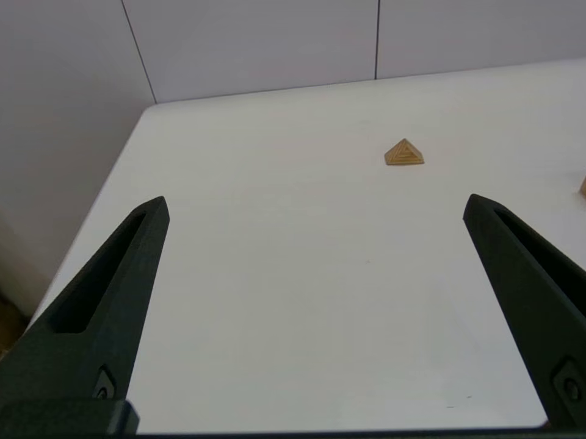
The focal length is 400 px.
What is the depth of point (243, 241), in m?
0.42
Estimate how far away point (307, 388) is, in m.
0.29
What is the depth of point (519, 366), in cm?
29.1
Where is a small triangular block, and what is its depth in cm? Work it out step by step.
Pixel: (402, 154)
Endpoints: (386, 152), (418, 151)
Apparent size = √((418 - 386)² + (152 - 151)²) = 32 px
Physical size ≈ 4.0 cm
Depth = focal length × physical size / apparent size = 400 × 4.0 / 32 = 50.0 cm
